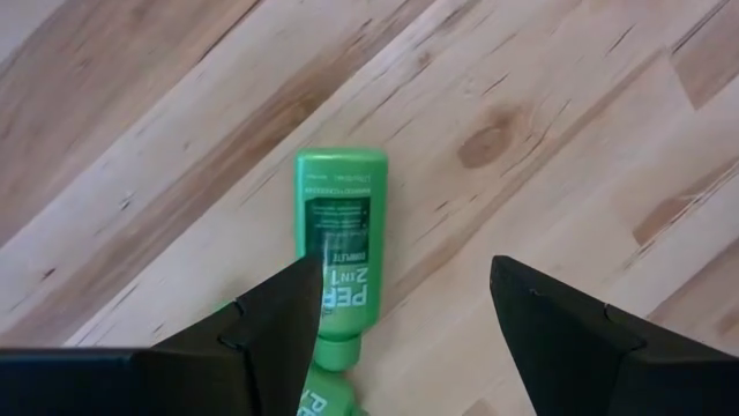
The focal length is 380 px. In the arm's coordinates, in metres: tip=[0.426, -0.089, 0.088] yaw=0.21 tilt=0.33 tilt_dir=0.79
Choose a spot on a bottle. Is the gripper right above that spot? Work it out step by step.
Bottle: pixel (340, 173)
Where the gripper would land: (364, 238)
Error right in the image ≈ -0.010 m
Error up in the image ≈ 0.027 m
Image right, in the arm's axes = (cos(yaw), sin(yaw)) = (cos(0.21), sin(0.21)) = (0.978, 0.208)
Image up, in the arm's axes = (-sin(yaw), cos(yaw)) = (-0.208, 0.978)
Move = error right × image right + error up × image up = -0.010 × (0.978, 0.208) + 0.027 × (-0.208, 0.978) = (-0.015, 0.024) m
Target = tip + move = (0.426, -0.089) + (-0.015, 0.024) = (0.411, -0.065) m
Length of the move = √((-0.015)² + 0.024²) = 0.028 m
Lined up (within 0.02 m)? 0.028 ≥ 0.02, so no
